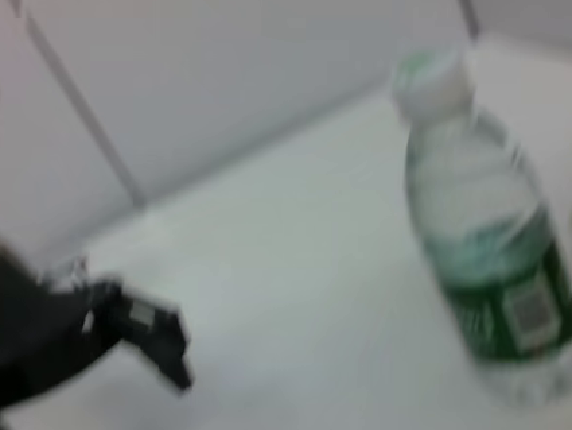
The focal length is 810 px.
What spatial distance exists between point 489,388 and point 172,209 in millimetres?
491

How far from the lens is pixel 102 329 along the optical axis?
0.388 m

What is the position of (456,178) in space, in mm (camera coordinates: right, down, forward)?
(72, -15, 345)

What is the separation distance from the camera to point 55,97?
81.7 centimetres

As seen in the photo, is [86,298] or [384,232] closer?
[86,298]

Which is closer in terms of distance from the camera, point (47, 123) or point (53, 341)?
point (53, 341)

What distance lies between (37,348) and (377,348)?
0.209 meters

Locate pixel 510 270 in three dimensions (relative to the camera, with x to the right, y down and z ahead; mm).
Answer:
(98, 24, 354)

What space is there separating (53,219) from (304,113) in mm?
287

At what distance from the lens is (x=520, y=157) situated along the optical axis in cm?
35.6

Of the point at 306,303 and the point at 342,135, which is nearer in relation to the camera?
the point at 306,303

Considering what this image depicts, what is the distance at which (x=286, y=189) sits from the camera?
2.507 ft

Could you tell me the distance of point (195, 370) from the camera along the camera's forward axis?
0.551 m

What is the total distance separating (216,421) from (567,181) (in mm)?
294

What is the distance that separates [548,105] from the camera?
692 mm

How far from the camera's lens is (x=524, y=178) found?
0.352 meters

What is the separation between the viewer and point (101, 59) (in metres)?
0.816

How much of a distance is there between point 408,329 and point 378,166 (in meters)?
0.259

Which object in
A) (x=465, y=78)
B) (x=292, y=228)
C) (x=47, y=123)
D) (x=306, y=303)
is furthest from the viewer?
(x=47, y=123)

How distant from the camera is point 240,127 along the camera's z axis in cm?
87.6

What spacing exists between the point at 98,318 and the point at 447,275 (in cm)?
16.4

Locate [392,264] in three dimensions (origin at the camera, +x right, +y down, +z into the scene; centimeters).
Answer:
(7.4, 3.5, 56.5)

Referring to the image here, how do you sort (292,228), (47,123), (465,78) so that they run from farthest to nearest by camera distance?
(47,123) → (292,228) → (465,78)
